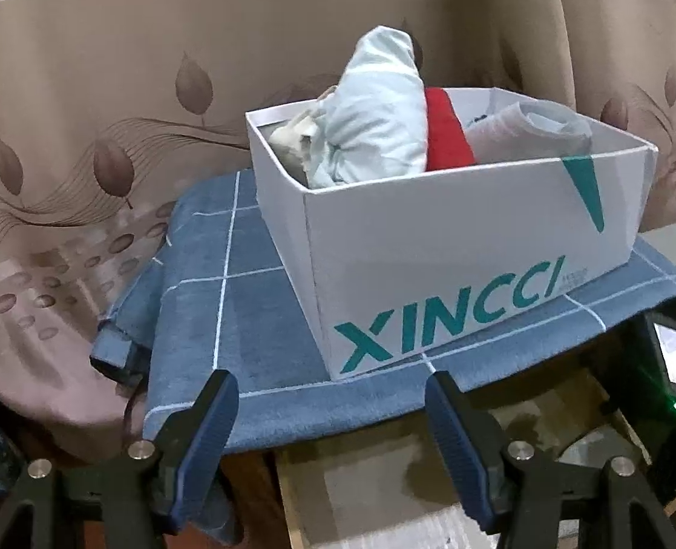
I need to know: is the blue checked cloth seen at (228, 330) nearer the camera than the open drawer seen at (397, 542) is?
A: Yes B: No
A

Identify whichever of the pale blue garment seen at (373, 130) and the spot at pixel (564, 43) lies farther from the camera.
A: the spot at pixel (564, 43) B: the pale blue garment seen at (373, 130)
A

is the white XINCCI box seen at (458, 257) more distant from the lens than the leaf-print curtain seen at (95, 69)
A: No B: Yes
A

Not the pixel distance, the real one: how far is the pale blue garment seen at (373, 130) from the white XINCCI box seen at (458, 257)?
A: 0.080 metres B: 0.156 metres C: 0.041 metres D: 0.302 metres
A

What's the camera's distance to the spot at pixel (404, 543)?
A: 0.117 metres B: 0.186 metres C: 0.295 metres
C

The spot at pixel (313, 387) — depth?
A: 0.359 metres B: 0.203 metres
B

